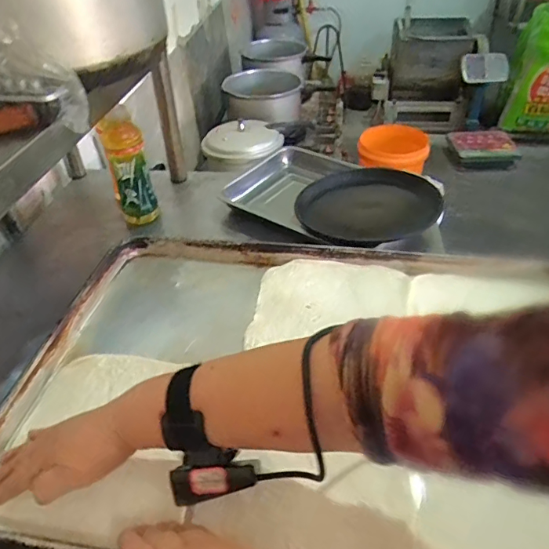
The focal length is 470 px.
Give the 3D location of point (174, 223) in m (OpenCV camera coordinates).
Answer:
(-0.207, -0.105, 0.983)

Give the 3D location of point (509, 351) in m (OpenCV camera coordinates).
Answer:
(0.124, 0.041, 0.251)

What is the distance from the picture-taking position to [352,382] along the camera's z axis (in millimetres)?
299

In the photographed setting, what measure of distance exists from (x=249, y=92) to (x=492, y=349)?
1.775 m

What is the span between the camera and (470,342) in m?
0.269

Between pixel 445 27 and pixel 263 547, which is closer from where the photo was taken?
pixel 263 547

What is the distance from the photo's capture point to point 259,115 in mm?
1943

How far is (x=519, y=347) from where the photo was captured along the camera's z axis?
24.9 cm

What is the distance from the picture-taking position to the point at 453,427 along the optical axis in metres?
0.260

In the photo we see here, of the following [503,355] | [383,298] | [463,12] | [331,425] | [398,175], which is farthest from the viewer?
[463,12]

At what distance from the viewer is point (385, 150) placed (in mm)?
2154

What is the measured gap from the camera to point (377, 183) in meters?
0.915

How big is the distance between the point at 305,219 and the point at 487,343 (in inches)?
23.29

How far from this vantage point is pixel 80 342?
568 millimetres

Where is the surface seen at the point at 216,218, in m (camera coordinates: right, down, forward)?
(-0.117, -0.114, 0.963)

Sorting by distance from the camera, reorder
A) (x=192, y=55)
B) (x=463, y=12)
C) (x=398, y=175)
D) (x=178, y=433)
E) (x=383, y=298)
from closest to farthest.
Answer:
(x=178, y=433) < (x=383, y=298) < (x=398, y=175) < (x=192, y=55) < (x=463, y=12)

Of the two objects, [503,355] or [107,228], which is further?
[107,228]

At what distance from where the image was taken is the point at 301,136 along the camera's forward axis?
6.800 feet

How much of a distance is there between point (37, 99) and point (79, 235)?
0.405 m

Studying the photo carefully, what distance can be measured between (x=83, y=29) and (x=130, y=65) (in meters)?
0.067

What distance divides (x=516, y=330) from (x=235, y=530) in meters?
0.272

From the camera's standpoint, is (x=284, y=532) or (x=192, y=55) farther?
(x=192, y=55)

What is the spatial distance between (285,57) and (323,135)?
16.30 inches
